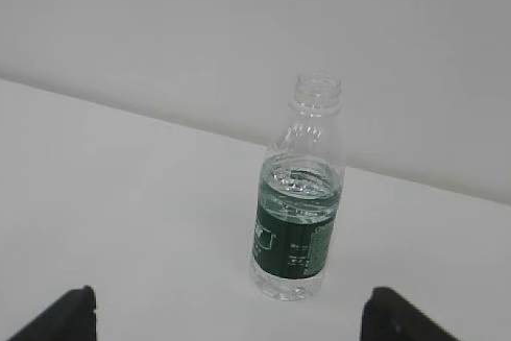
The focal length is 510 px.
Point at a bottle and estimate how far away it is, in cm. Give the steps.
Pixel: (302, 168)
Endpoints: (260, 182), (341, 190)
Size in the image = √((341 − 260)² + (190 − 182)²) = 81 px
True size ≈ 5.7 cm
Distance = focal length × true size / size in the image = 510 × 5.7 / 81 = 35.9 cm
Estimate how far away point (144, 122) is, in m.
0.630
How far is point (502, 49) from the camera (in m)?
0.483
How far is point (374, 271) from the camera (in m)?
0.440
